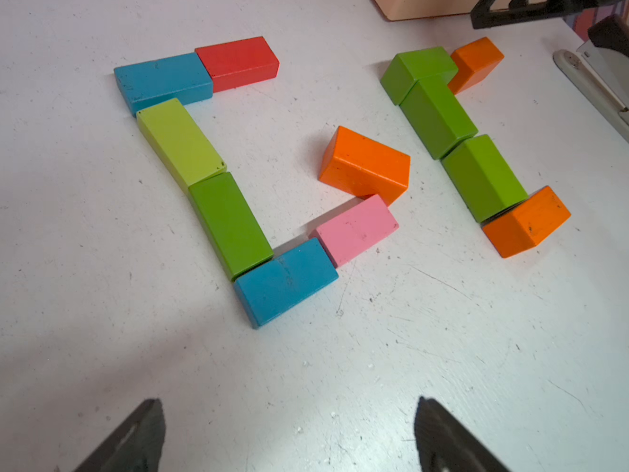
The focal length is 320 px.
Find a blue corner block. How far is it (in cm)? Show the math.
Location: (286, 280)
Edges: (243, 305), (329, 258)
Size in pixels = sqrt((329 - 243)^2 + (305 - 258)^2) = 98 px
Real size ≈ 6.0 cm
Distance from the camera = focal length * real size / size in pixels = 320 * 6.0 / 98 = 19.6 cm
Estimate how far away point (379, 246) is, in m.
0.235
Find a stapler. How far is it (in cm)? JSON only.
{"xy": [618, 91], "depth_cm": 38.1}
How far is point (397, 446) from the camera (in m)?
0.187
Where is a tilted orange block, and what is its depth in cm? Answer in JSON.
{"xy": [364, 165], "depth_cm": 22.3}
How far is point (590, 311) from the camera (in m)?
0.268
